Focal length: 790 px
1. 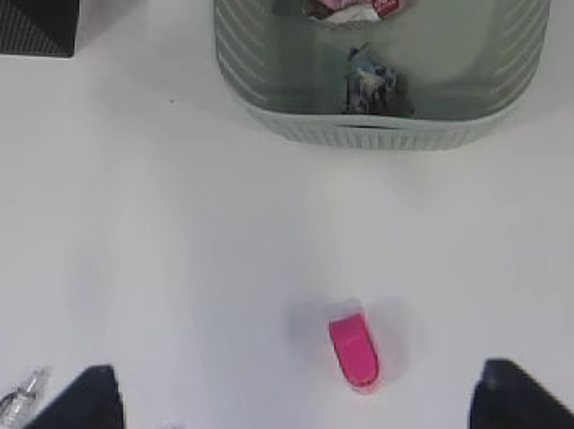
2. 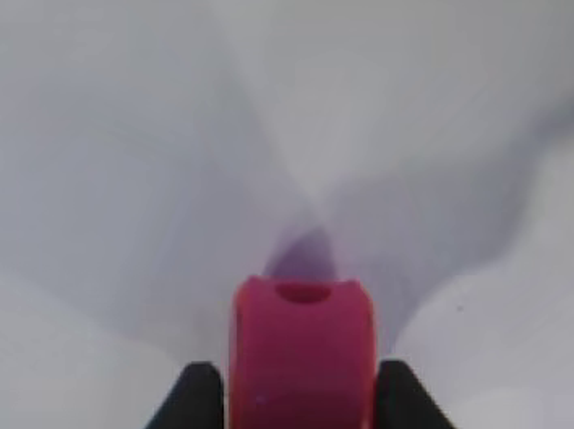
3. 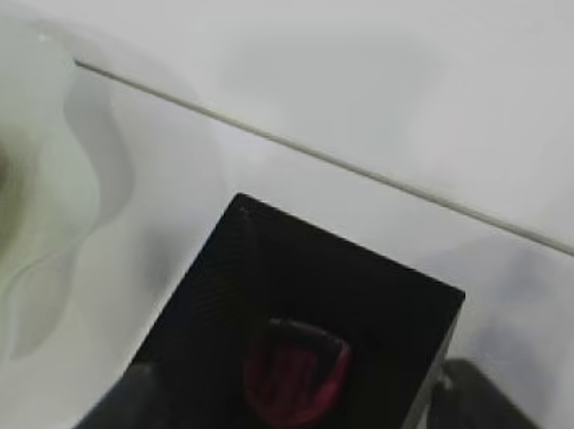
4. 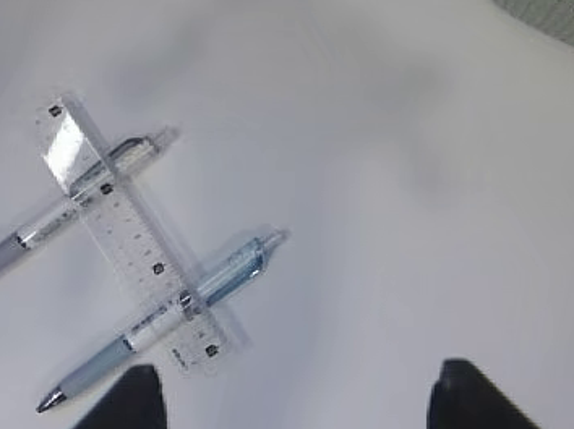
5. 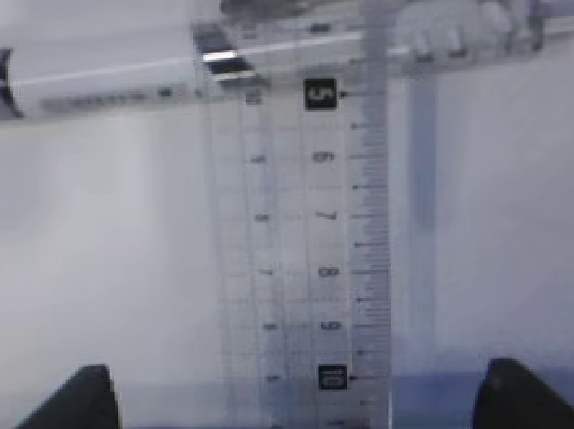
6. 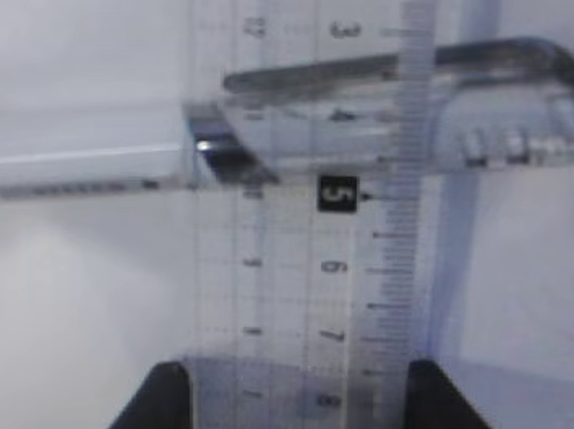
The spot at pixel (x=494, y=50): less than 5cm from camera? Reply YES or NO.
NO

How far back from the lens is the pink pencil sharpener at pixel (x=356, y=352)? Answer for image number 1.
38.7cm or so.

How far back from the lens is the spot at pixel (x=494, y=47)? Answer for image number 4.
It's about 43.1cm away.

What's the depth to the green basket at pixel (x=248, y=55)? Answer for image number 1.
Its depth is about 42.8cm.

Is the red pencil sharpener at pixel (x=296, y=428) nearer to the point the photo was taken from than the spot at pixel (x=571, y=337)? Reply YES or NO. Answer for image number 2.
YES

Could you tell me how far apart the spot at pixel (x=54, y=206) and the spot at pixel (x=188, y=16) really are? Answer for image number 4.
My estimate is 12.6cm.

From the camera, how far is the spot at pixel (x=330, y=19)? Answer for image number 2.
Somewhere near 11.1cm.

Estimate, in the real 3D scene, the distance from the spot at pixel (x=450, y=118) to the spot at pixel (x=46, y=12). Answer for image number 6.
They're about 5.4cm apart.

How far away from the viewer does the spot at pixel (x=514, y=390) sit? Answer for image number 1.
I'd estimate 10.5cm.

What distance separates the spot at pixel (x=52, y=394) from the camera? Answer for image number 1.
I'd say 43.7cm.

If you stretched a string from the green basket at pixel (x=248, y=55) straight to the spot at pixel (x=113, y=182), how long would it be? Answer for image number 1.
Just about 10.6cm.

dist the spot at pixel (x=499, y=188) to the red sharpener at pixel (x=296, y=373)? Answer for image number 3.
Straight line: 12.0cm.

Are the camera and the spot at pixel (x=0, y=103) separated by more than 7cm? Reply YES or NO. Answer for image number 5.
YES

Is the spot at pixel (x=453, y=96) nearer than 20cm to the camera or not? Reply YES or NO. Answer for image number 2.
YES

